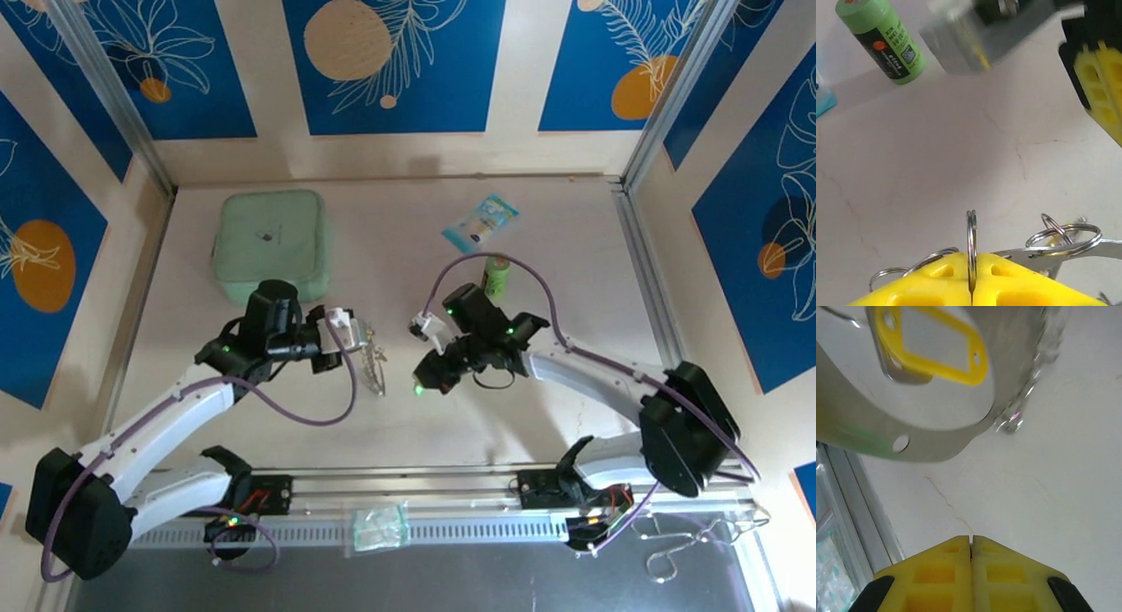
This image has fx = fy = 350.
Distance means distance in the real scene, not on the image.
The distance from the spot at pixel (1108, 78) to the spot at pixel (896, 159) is 25.5 centimetres.
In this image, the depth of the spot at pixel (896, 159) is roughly 36.5 centimetres.
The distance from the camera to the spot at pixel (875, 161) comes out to 37.3 centimetres.
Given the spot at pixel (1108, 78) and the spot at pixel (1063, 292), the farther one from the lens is the spot at pixel (1108, 78).
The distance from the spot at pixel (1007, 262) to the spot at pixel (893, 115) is 33.4 centimetres.
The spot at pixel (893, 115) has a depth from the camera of 39.8 centimetres.
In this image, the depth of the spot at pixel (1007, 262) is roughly 8.5 centimetres.
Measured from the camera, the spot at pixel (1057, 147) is 30.6 centimetres away.
